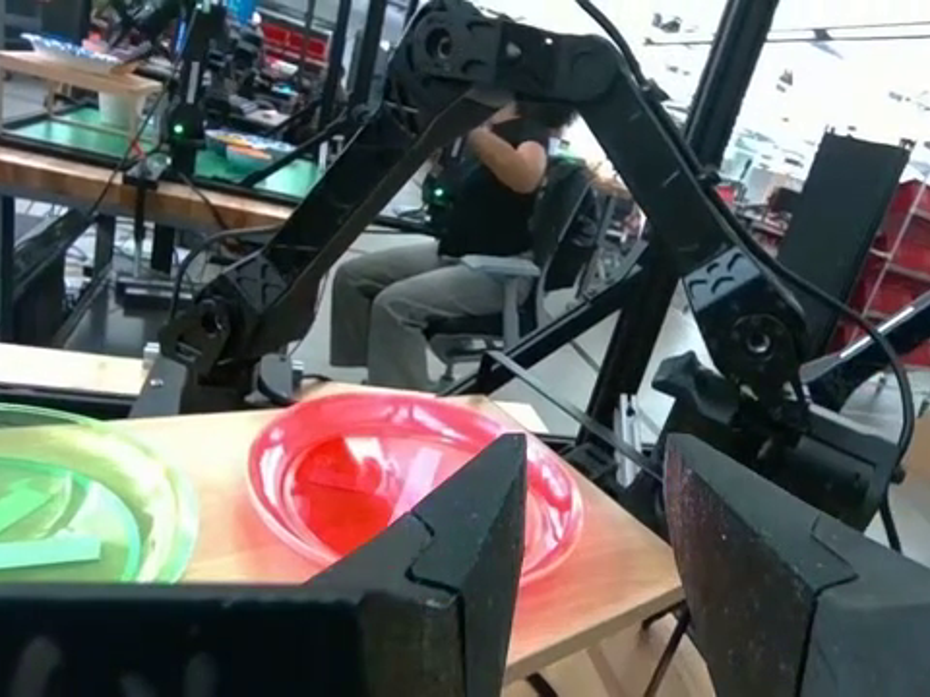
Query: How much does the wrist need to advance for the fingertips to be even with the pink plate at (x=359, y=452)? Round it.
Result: 19 centimeters along the approach axis.
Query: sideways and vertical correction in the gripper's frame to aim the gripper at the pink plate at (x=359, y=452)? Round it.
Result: Go 11 centimeters to the left and 10 centimeters down.
